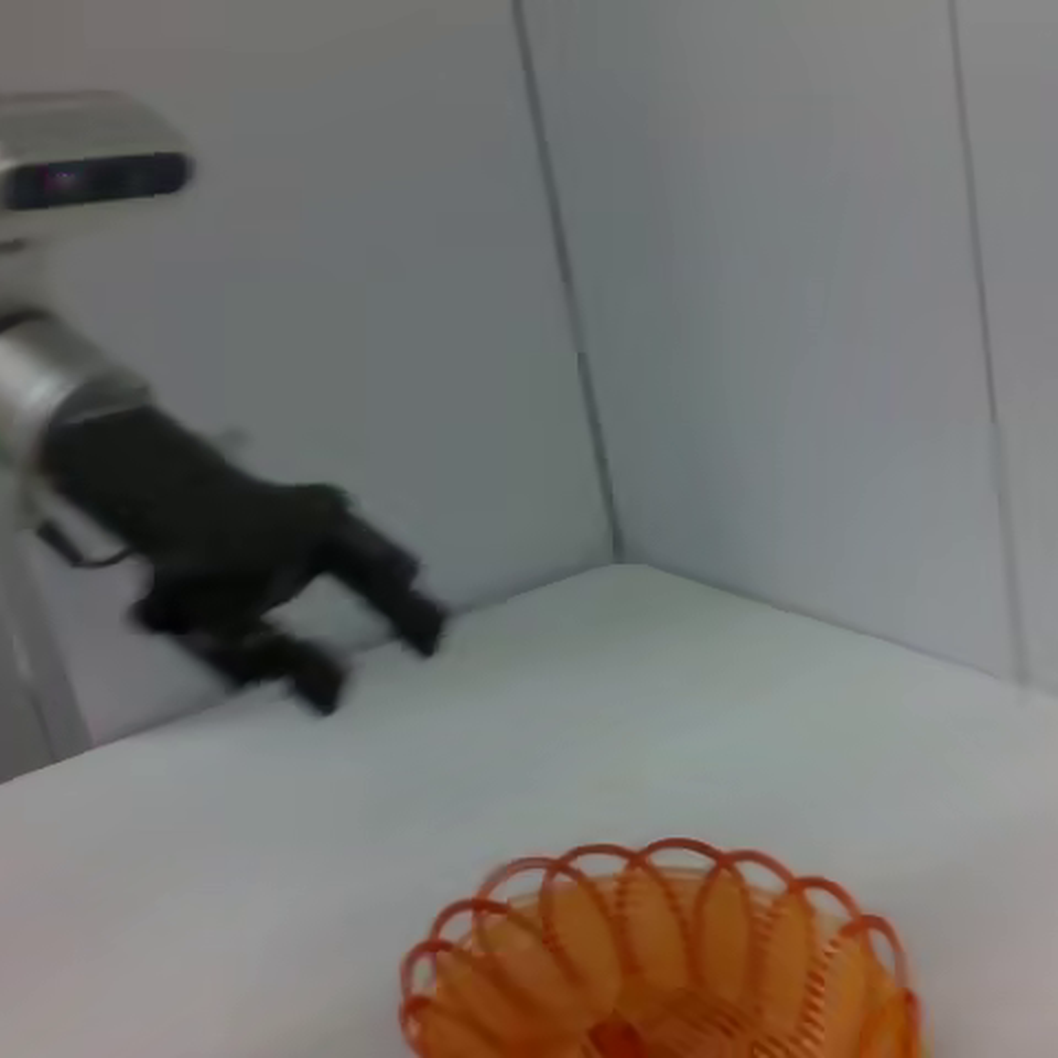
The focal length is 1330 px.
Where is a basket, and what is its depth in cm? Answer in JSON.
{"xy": [671, 948], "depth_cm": 45.2}
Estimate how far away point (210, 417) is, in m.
0.839
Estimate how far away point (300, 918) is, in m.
0.580
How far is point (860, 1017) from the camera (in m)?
0.387
